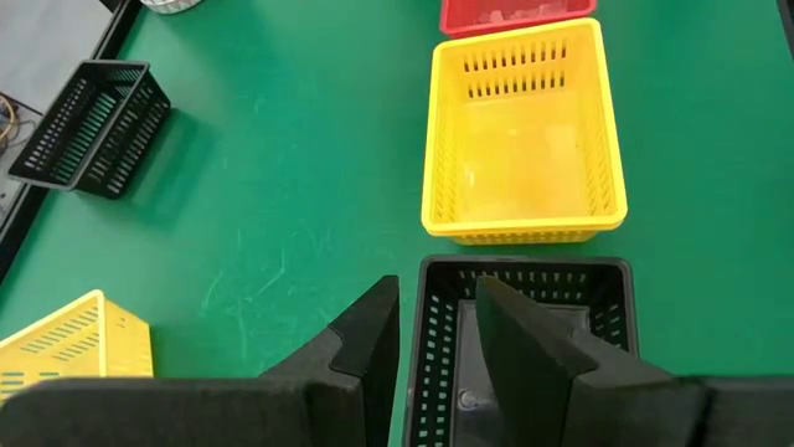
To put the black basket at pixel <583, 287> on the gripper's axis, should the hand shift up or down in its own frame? Down.
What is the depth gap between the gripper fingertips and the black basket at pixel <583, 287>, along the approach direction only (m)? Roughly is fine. 0.12 m.
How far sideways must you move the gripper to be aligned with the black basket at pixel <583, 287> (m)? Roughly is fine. Right 0.10 m.
